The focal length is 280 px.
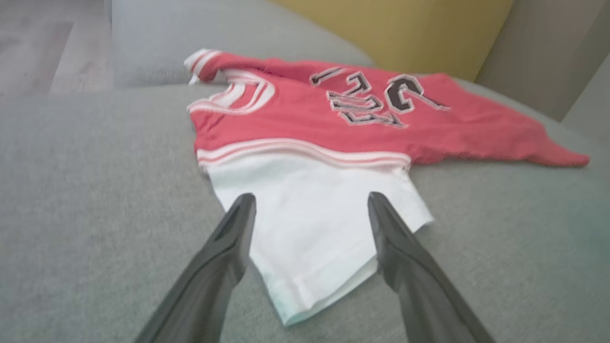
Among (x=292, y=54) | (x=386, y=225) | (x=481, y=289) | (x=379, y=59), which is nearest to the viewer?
(x=386, y=225)

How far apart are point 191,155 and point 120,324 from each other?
4.68 inches

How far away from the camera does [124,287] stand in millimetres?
126

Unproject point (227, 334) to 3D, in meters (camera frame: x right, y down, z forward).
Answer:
(-0.034, 0.070, 0.119)

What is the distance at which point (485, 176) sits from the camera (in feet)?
0.805

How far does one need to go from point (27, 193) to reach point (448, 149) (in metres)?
0.300

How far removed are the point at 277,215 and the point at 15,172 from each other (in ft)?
0.547

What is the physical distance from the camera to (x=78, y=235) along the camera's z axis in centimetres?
14.2

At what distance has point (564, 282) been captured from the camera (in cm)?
17.3

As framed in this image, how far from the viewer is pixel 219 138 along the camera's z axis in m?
0.212

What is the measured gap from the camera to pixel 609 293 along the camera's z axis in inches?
6.84

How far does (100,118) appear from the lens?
236mm

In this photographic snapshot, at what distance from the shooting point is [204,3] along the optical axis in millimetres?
736

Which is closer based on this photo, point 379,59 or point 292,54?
point 292,54

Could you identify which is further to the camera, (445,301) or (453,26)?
(453,26)

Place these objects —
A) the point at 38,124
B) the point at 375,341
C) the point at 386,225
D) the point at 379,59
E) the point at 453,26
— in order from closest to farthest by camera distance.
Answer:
1. the point at 386,225
2. the point at 375,341
3. the point at 38,124
4. the point at 453,26
5. the point at 379,59

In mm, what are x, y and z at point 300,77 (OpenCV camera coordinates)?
(-5, -111, 336)

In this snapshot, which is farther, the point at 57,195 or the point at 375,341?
the point at 57,195

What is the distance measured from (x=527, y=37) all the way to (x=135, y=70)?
91.3 cm

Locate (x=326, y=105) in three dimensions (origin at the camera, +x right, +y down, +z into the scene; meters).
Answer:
(0.022, -0.068, 0.295)

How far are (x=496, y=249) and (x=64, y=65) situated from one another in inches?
63.23

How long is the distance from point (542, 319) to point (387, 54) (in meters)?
0.686

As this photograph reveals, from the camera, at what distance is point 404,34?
0.670 m
